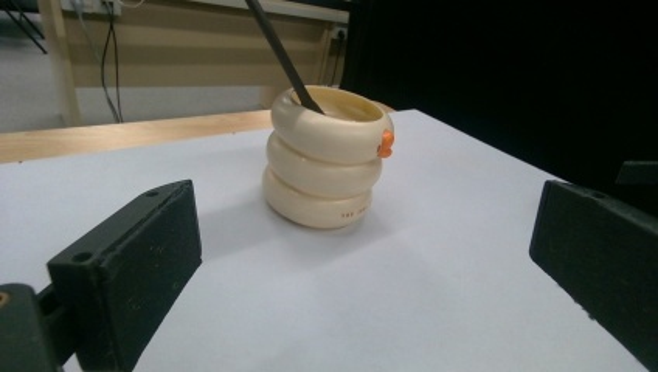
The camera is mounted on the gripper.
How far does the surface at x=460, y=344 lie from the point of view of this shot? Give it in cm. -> 22.5 centimetres
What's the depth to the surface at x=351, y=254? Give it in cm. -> 27.7 centimetres
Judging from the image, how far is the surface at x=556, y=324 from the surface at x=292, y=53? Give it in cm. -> 173.3 centimetres
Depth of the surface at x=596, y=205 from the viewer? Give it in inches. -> 3.0 inches
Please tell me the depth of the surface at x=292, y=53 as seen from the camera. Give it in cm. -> 175.2 centimetres
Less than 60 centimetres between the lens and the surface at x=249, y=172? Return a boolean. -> true
